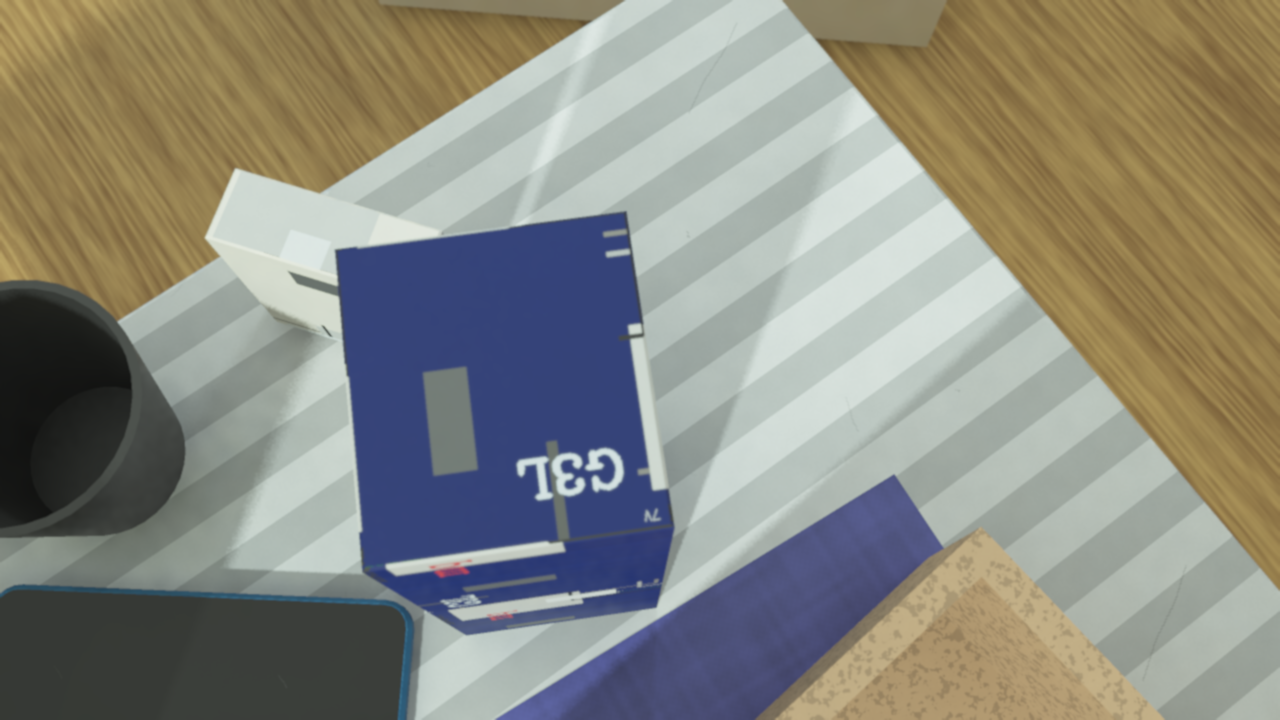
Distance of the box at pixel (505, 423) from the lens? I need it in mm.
Maybe 294 millimeters.
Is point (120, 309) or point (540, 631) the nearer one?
Point (540, 631) is nearer the lens.
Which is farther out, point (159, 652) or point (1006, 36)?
It's point (1006, 36).
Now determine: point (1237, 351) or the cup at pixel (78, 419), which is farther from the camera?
I'd go with point (1237, 351).
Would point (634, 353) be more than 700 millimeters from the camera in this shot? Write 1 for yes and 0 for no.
0
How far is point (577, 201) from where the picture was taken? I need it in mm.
Approximately 517 millimeters.
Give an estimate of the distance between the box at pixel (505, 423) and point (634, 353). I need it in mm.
~33 millimeters
